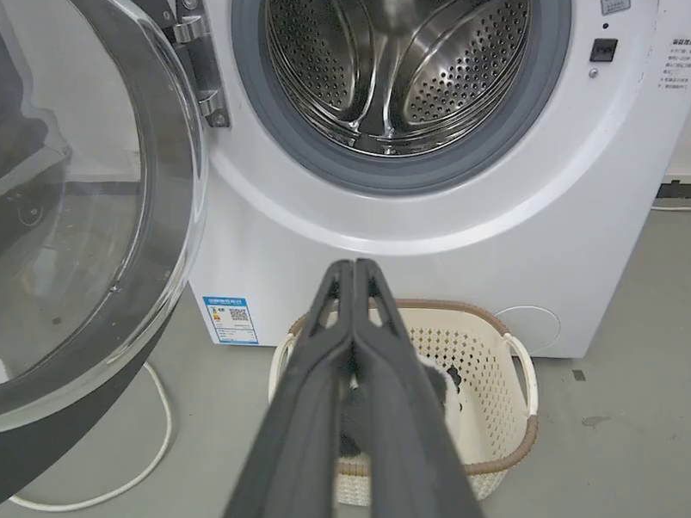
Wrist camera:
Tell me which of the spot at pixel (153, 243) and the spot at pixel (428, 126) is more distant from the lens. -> The spot at pixel (428, 126)
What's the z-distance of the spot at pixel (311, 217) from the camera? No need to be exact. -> ~56 centimeters
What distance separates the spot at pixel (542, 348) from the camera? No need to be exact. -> ~64 centimeters
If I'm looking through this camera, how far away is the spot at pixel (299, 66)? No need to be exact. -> ~52 centimeters
